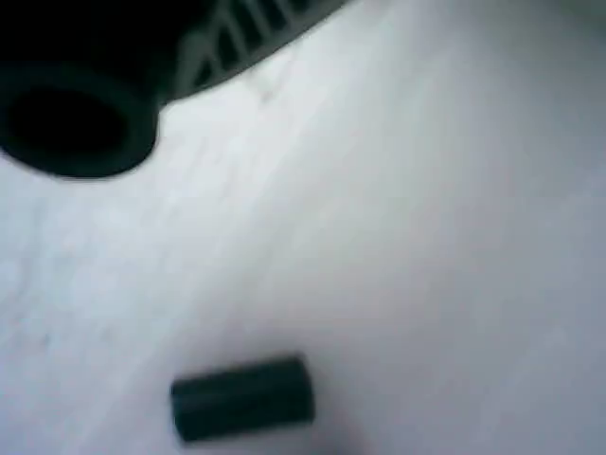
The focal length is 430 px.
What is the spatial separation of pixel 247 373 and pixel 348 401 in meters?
0.066

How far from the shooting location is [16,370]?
0.226 metres

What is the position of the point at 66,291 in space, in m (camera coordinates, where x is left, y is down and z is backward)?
(0.127, 0.039, -0.237)

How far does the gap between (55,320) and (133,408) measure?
0.209 ft

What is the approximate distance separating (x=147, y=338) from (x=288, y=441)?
0.329 feet

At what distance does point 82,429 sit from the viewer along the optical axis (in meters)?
0.230

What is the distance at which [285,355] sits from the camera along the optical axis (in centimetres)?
25.7

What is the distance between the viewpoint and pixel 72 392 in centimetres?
23.0

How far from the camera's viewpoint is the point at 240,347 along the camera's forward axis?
0.253 m

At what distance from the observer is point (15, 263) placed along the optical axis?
233mm

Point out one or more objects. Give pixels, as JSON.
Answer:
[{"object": "black sleeve", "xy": [77, 123]}]

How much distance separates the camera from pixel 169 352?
24.5 cm

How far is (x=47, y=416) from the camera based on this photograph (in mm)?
226

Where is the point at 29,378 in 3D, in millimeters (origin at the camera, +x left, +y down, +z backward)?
(141, 83, -227)

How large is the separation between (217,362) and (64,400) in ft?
0.266
